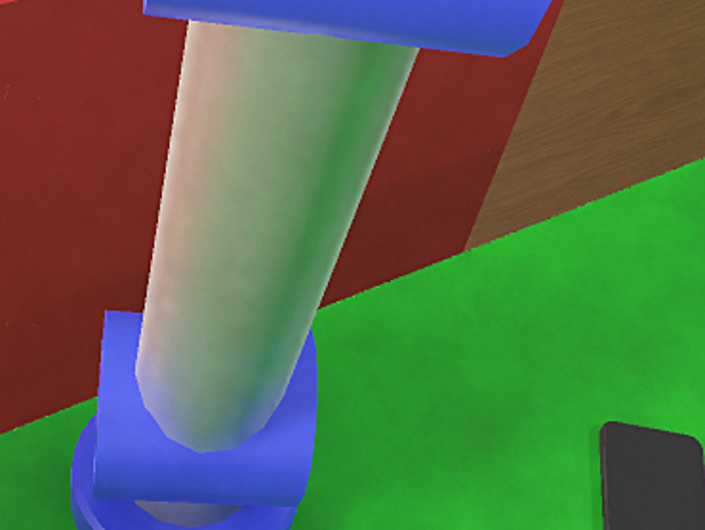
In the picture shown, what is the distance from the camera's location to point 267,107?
18.07 inches

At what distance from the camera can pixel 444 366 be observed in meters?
0.95

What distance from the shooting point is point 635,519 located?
2.902ft

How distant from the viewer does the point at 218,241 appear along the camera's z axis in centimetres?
53.6

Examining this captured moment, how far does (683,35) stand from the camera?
8.578 ft

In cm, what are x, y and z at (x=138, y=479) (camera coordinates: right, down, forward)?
(-11.6, 11.6, 71.8)

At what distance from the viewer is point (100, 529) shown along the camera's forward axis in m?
0.77

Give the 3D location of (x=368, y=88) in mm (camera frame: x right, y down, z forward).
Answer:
(5, -60, 456)

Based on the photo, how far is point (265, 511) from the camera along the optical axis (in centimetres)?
80.1

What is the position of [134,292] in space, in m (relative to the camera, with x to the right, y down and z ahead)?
(-0.208, 0.027, 1.274)

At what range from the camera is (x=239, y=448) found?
71.6 centimetres

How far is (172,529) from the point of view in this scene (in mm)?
781
